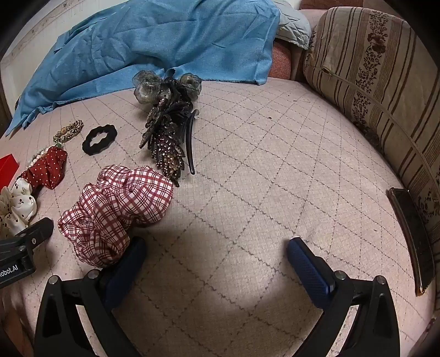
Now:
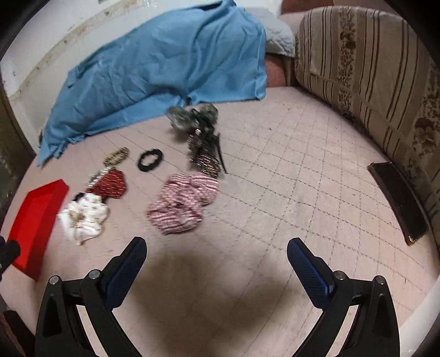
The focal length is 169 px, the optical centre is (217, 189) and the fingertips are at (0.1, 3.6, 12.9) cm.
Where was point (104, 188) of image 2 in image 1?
[37, 174]
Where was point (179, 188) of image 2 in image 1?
[108, 189]
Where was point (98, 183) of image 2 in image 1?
[32, 167]
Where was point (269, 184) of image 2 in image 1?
[263, 202]
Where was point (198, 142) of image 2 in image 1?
[156, 116]
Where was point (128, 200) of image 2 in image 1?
[60, 194]
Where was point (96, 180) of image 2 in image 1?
[33, 161]
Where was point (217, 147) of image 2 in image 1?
[187, 129]
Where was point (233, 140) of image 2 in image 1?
[216, 124]
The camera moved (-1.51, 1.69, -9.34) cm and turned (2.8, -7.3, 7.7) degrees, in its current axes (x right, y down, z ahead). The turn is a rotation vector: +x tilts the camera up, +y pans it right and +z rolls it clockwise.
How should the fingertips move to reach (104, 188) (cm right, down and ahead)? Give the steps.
Same point in image 1: (37, 174)
Lens distortion: too large to triangulate
Depth by eye: about 23.5 cm
Right of the camera: about -18.8 cm
Down from the camera: about -0.1 cm
From the fingertips = (right, down, depth) - fingertips = (-18.8, -0.1, 23.5) - (0.1, 3.6, 12.9) = (-18.9, -3.7, 10.6) cm
Between the fingers? no
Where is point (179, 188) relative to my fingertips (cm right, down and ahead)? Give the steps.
Same point in image 1: (108, 189)
Lens distortion: too large to triangulate
Depth by eye: about 20.3 cm
Right of the camera = (x - centre x) * depth / focal length = (179 - 217) * 20.3 / 169 = -4.6 cm
Down from the camera = (y - centre y) * depth / focal length = (188 - 189) * 20.3 / 169 = -0.1 cm
From the fingertips = (right, down, depth) - fingertips = (-4.6, -0.1, 20.3) - (0.1, 3.6, 12.9) = (-4.7, -3.7, 7.4) cm
Between the fingers? no
